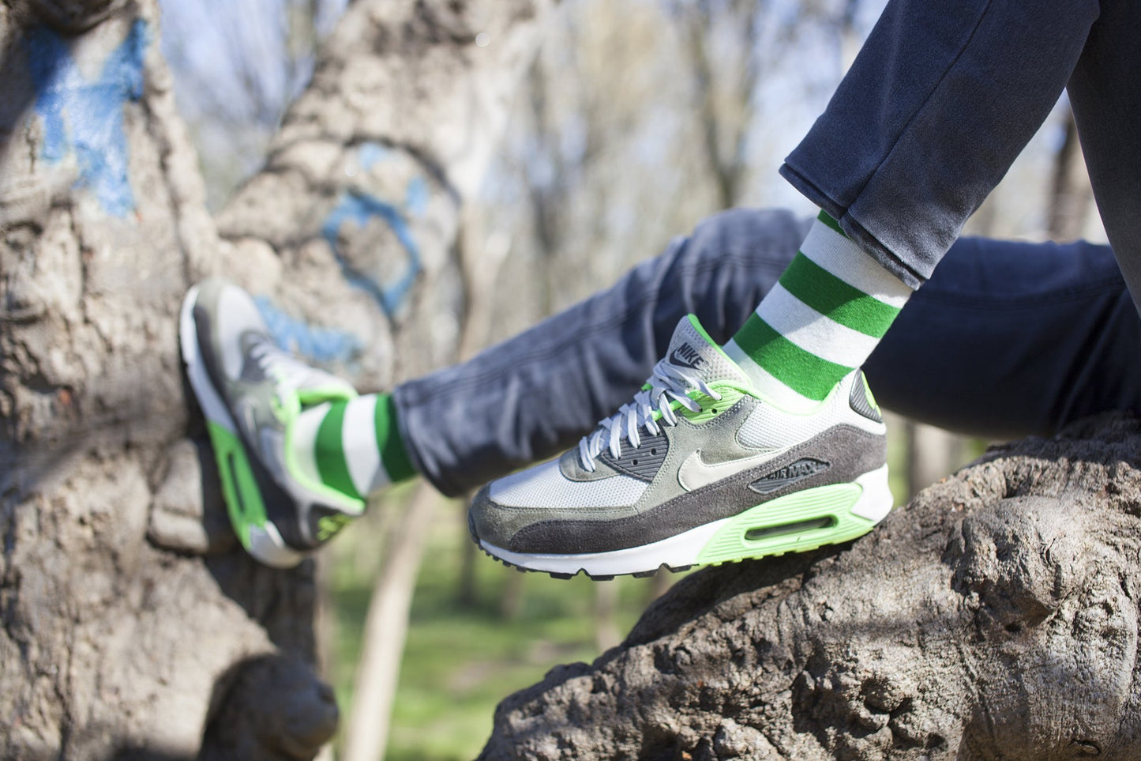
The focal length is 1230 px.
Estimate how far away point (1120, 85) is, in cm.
77.8
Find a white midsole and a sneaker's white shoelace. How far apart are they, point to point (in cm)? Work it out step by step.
White midsole: at (681, 544), depth ≈ 83.9 cm
Sneaker's white shoelace: at (643, 412), depth ≈ 86.5 cm
Offset in the image plane ≈ 9.2 cm
Depth offset = 86.5 - 83.9 = 2.6 cm
Straight-line distance = sqrt(offset in the image plane^2 + depth offset^2) = sqrt(9.2^2 + 2.6^2) = 9.6 cm
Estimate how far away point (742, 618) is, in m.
0.85
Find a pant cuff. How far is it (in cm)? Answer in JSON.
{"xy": [853, 228], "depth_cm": 77.5}
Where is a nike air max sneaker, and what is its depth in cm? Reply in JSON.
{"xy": [694, 476], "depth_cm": 84.5}
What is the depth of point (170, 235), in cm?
110.0
